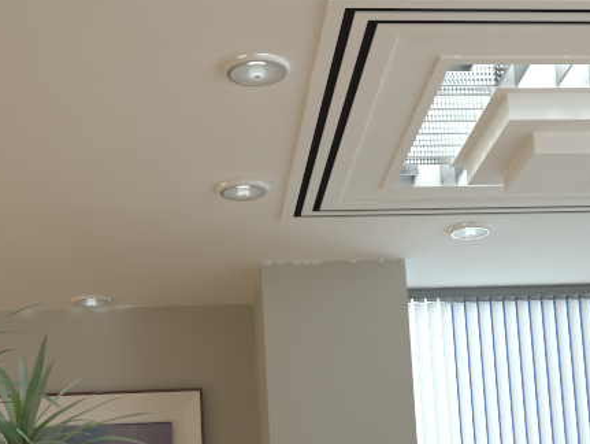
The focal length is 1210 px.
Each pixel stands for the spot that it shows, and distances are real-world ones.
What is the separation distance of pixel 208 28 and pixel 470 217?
7.67ft

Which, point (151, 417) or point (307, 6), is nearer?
point (307, 6)

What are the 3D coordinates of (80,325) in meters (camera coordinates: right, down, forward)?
(-1.30, 0.63, 7.36)

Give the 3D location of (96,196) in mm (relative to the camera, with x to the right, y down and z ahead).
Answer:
(-874, -103, 5473)

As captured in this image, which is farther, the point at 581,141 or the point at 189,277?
the point at 189,277

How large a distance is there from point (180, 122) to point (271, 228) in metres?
1.41

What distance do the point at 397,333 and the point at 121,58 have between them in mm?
2865

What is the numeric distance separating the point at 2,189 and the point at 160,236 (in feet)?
3.19

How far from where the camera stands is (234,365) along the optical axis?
737 cm

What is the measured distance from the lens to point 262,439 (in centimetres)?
700

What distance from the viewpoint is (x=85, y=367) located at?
7.29 m

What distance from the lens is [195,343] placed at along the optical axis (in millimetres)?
7387

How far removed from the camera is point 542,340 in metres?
7.41

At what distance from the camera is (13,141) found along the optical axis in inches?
190

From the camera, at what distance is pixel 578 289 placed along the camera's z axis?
24.3 feet

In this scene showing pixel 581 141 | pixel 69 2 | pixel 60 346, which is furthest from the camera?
pixel 60 346

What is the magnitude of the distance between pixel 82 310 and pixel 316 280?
1625 millimetres

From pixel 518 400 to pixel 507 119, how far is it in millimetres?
3102

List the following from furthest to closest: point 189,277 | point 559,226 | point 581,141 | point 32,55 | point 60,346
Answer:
point 60,346
point 189,277
point 559,226
point 581,141
point 32,55

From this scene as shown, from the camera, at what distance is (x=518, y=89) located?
4.55 m

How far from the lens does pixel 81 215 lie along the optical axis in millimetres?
5717

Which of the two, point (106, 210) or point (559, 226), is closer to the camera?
point (106, 210)

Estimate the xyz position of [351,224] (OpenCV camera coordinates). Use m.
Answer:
(0.28, 0.01, 6.02)
